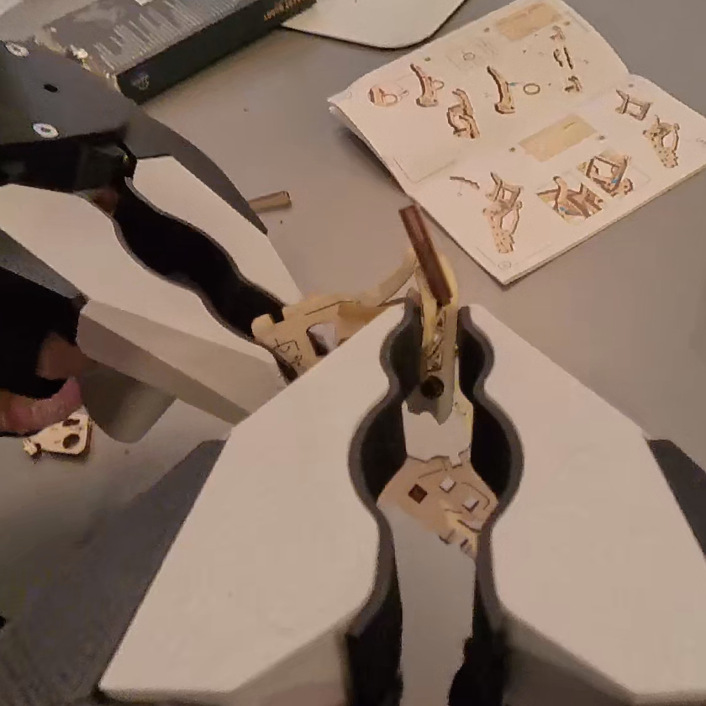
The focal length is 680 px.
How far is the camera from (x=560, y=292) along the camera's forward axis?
0.316 meters

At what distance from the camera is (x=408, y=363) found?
0.122 metres

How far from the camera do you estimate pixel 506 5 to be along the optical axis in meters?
0.429

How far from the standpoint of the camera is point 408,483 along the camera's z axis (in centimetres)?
27.0

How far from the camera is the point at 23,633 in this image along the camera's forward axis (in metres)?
0.072

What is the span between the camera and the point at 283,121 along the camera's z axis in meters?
0.441

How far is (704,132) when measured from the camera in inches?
14.07

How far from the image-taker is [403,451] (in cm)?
10.9

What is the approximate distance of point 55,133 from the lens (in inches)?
7.87
